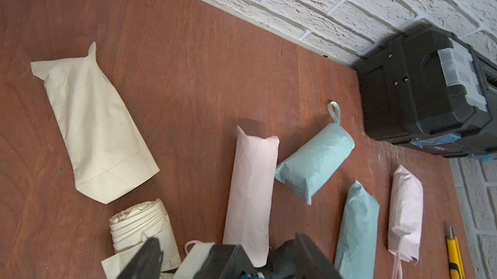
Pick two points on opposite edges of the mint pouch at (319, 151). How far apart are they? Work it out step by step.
Real size ~ 6.6 cm
Edge pixels: (307, 141), (338, 166)
Apparent size = sqrt((338 - 307)**2 + (166 - 141)**2) = 40 px
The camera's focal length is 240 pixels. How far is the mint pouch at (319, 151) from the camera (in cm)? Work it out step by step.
Distance from the camera = focal length * real size / apparent size = 240 * 6.6 / 40 = 39.6 cm
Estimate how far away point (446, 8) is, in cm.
45.7
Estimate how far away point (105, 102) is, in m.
0.273
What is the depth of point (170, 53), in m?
0.372
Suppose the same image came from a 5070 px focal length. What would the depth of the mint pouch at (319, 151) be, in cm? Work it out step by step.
Distance from the camera = focal length * real size / apparent size = 5070 * 6.6 / 40 = 836.5 cm
